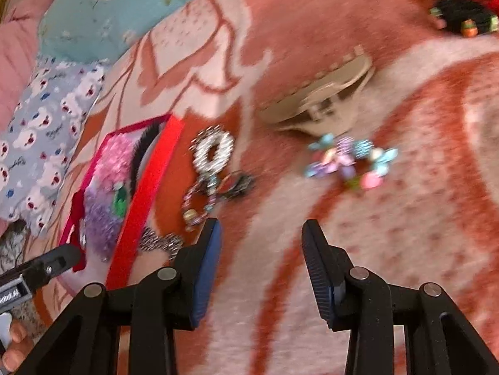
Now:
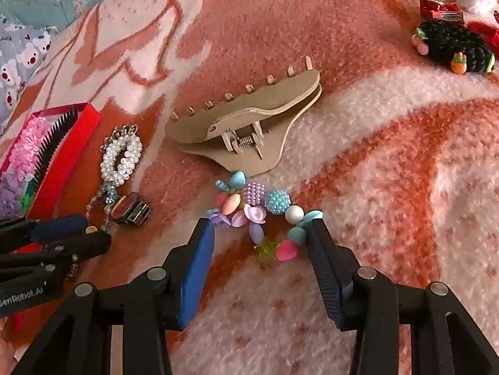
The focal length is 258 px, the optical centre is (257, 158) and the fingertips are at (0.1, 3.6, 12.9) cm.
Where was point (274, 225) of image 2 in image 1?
[360, 164]
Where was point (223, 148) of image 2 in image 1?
[310, 120]
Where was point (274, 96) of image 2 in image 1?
[340, 76]
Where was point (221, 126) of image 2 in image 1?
[308, 100]
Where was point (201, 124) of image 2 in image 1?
[291, 104]
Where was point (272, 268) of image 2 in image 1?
[365, 194]
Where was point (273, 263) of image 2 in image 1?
[364, 190]
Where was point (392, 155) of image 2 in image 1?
[431, 103]
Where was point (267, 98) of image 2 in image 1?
[336, 78]
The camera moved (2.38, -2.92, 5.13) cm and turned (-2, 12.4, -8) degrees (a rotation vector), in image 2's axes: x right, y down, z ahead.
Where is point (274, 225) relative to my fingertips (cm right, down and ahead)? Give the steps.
Match in image 1: (360, 164)
Lens distortion: small
Without the rotation = (360, 164) rotated by (2, -12.4, 8) degrees = (299, 165)
Shift in y = 165 - 225 = -60 px
Pixels from centre = 165 - 158 = 7 px
Depth = (focal length × move down - pixels from centre × move ahead) / shift = (258 × (-2.92) - 7 × 5.13) / (-60) = (-753.36 - 35.91) / (-60) = -789.27 / (-60) = 13.2 cm
Right of the camera = (x - centre x) × depth / focal length = (274 - 257) × 13.2 / 258 = 0.9 cm
Down from the camera = (y - centre y) × depth / focal length = (225 - 158) × 13.2 / 258 = 3.4 cm
Offset = (right, down, depth) - fingertips = (0.9, 3.4, 13.2) - (0.1, 3.6, 12.9) = (0.8, -0.2, 0.3) cm
Between the fingers? yes
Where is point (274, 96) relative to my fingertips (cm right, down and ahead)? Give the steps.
Match in image 1: (340, 76)
Lens distortion: too large to triangulate
Estimated depth ≈ 15.3 cm
Right of the camera = (x - centre x) × depth / focal length = (274 - 257) × 15.3 / 258 = 1.0 cm
Down from the camera = (y - centre y) × depth / focal length = (96 - 158) × 15.3 / 258 = -3.7 cm
Offset = (right, down, depth) - fingertips = (1.0, -3.7, 15.3) - (0.1, 3.6, 12.9) = (0.9, -7.3, 2.4) cm
Between the fingers? no
